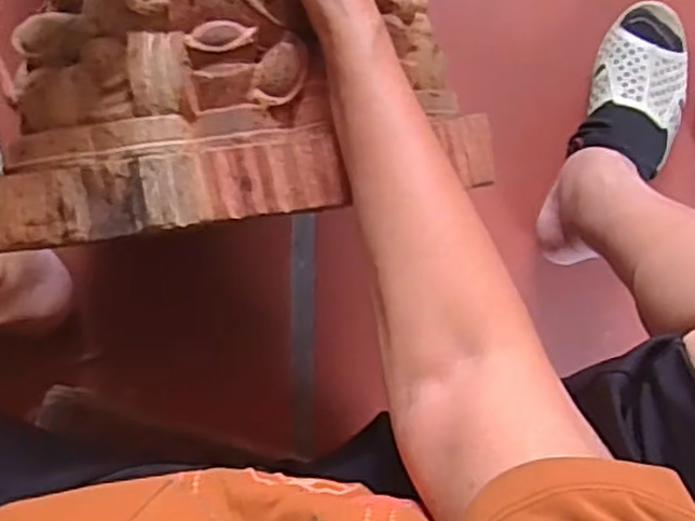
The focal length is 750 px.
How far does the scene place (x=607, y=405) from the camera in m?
0.297

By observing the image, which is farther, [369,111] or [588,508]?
[369,111]

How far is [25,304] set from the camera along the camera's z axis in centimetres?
59.2

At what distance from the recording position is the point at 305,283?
0.657 metres

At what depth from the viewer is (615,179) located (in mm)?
544

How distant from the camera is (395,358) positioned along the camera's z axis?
14.01 inches

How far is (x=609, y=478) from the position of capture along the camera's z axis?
0.257m

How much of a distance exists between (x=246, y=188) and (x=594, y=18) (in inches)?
14.95

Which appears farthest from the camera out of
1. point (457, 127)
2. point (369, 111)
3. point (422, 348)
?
point (457, 127)

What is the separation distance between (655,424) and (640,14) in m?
0.455

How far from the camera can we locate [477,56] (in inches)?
26.51

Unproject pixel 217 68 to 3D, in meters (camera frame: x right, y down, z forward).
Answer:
(-0.074, -0.113, 0.449)

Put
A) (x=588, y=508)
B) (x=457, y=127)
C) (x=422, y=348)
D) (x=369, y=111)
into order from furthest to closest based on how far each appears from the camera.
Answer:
(x=457, y=127)
(x=369, y=111)
(x=422, y=348)
(x=588, y=508)

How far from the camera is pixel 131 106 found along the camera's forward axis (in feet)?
1.469

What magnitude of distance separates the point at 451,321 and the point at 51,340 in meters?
0.416

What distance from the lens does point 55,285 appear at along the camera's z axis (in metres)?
0.616

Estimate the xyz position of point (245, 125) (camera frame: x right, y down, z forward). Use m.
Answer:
(-0.057, -0.079, 0.445)

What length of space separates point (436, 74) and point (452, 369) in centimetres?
24.7

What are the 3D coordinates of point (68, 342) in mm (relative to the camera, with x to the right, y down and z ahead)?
(-223, 66, 652)

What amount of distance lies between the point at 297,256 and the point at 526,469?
409 mm

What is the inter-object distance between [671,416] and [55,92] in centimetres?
37.1
